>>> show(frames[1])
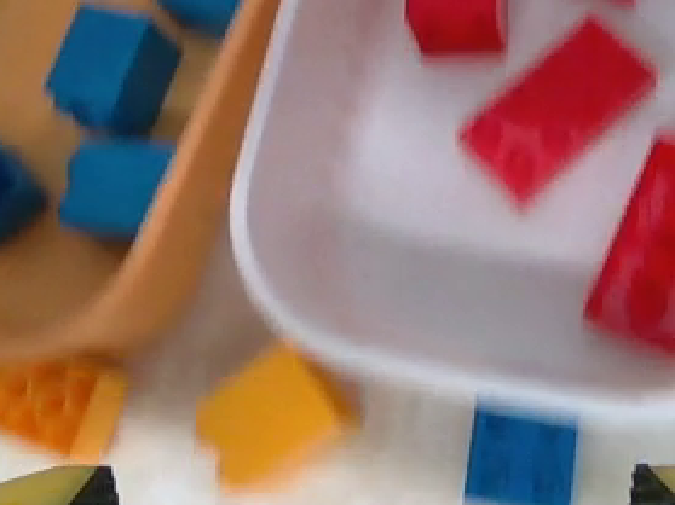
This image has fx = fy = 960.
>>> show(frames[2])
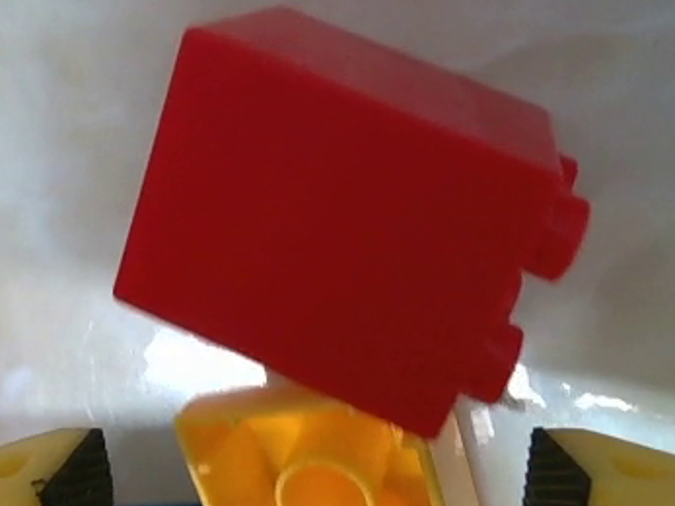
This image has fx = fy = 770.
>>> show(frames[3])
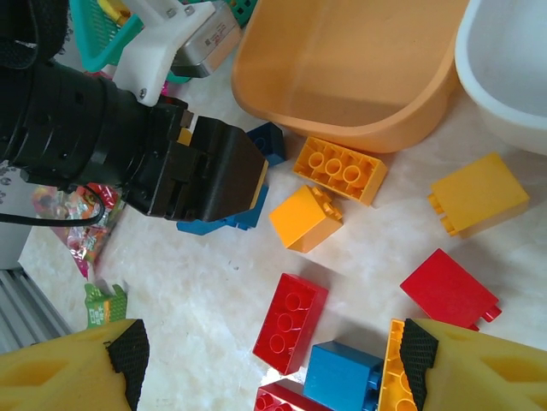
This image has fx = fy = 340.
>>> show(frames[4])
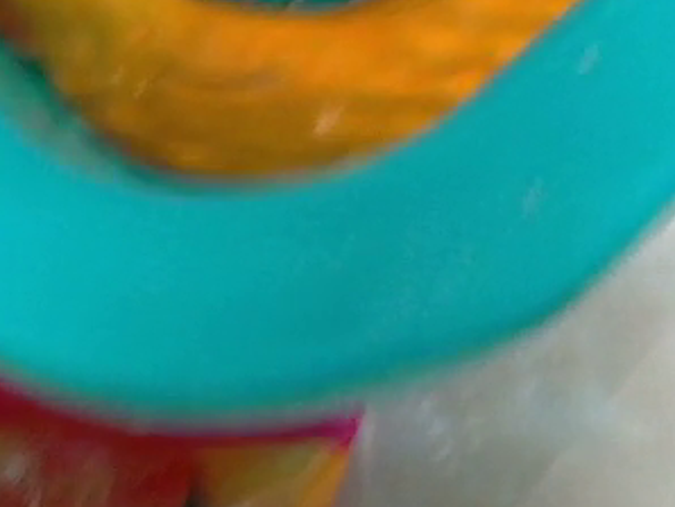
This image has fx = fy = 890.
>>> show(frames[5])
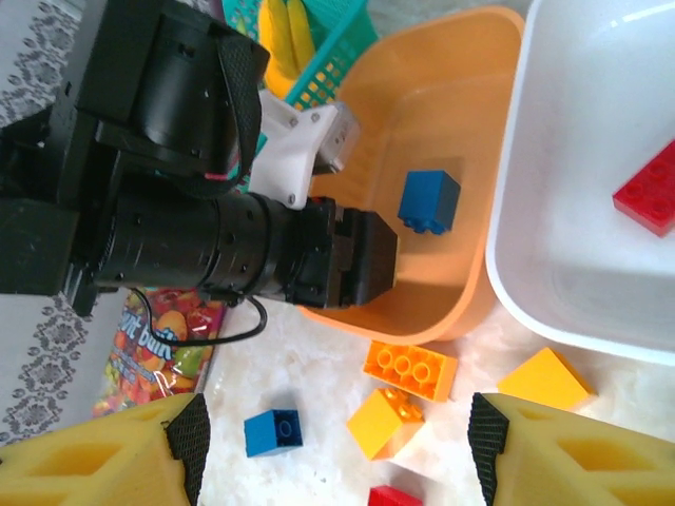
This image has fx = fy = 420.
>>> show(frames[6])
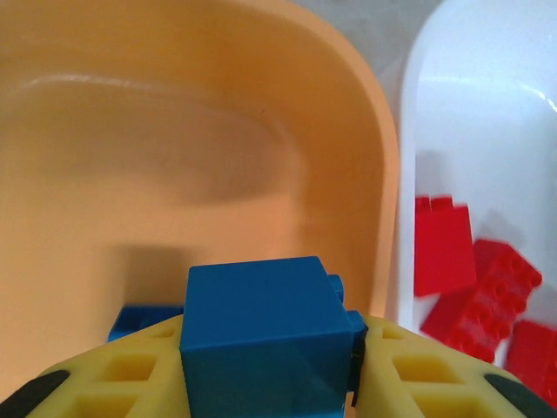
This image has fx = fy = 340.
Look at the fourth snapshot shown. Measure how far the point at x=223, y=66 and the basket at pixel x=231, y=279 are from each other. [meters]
About 0.088 m apart.
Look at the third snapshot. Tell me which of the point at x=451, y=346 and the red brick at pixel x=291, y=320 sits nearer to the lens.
The point at x=451, y=346 is closer.
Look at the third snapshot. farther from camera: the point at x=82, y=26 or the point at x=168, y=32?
That's the point at x=82, y=26.
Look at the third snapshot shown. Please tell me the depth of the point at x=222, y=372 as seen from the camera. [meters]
The depth is 0.285 m.
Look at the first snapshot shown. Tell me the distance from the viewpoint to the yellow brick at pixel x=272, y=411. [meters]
It's roughly 0.302 m from the lens.
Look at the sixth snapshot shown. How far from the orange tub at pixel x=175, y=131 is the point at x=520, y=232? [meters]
About 0.201 m, straight-line.
